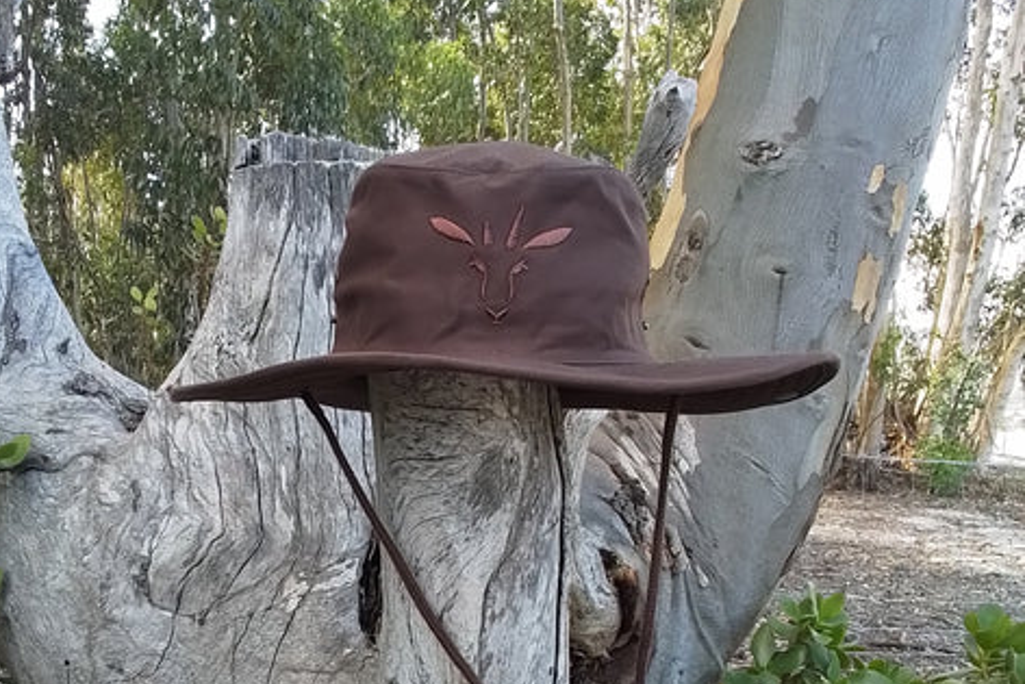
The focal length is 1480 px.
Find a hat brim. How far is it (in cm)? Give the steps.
Position in the image: (567, 378)
Edge pixels: (170, 391), (834, 372)
Apparent size = √((834 - 170)² + (391 - 372)²) = 664 px
Real size ≈ 32.1 cm
Distance from the camera = focal length · real size / apparent size = 1480 · 32.1 / 664 = 71.5 cm
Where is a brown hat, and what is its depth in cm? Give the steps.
Position in the image: (504, 294)
Edge pixels: (172, 391), (837, 365)
Apparent size = √((837 - 172)² + (391 - 365)²) = 666 px
Real size ≈ 33.3 cm
Distance from the camera = focal length · real size / apparent size = 1480 · 33.3 / 666 = 74.0 cm
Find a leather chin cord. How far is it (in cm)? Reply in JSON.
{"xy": [646, 639], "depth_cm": 81.3}
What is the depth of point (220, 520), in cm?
100.3
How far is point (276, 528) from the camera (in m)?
1.014
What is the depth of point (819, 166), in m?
0.973
